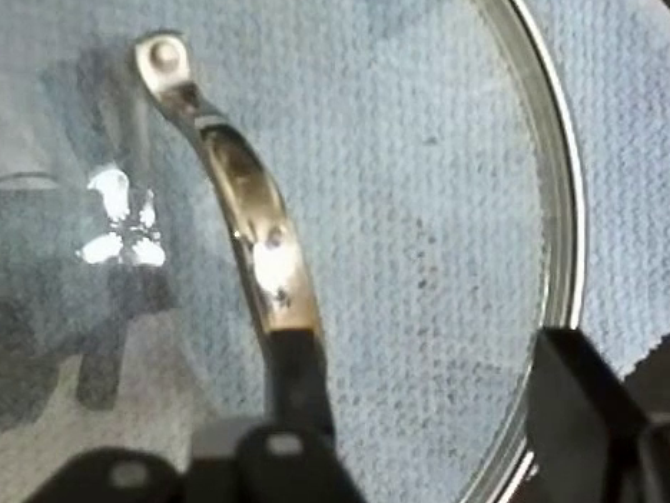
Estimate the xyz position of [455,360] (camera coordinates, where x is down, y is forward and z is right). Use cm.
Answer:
(3.4, 32.8, 3.7)

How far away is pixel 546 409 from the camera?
0.170 m

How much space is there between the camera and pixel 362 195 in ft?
1.023

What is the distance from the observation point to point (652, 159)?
13.71 inches

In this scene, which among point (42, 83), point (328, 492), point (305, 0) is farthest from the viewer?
point (305, 0)

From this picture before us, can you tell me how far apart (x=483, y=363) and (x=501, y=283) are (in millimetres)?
26

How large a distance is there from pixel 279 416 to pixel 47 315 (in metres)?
0.152

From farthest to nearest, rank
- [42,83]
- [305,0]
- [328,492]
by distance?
[305,0] → [42,83] → [328,492]

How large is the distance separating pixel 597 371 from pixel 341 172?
16.3 cm

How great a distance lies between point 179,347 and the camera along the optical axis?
0.288m

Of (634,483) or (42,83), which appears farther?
(42,83)

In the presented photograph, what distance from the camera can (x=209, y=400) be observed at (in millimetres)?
293

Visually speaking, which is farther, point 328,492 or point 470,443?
point 470,443

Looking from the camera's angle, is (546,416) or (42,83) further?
(42,83)

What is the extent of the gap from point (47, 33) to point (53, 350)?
0.083 meters

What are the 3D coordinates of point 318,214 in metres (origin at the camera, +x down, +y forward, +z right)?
(-0.011, 0.307, -0.005)

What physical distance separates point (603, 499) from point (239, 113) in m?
0.178

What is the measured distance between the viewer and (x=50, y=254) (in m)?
0.273

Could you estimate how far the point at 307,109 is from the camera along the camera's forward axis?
30.3 centimetres

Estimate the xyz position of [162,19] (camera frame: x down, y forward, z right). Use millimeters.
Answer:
(-63, 284, -47)

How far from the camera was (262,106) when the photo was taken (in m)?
0.298

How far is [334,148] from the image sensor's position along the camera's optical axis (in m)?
0.308
